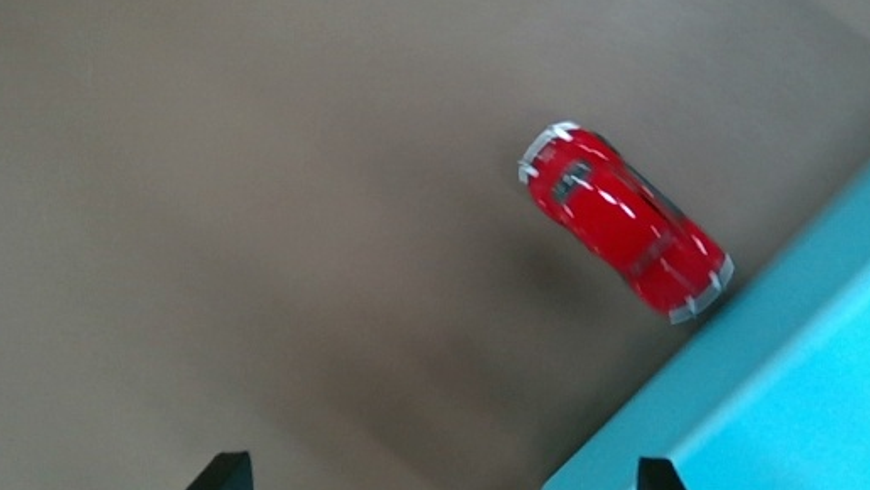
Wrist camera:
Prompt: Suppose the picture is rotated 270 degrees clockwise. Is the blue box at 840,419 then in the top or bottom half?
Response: top

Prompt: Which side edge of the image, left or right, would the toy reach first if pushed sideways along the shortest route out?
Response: right

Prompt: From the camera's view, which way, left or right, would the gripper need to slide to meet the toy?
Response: right

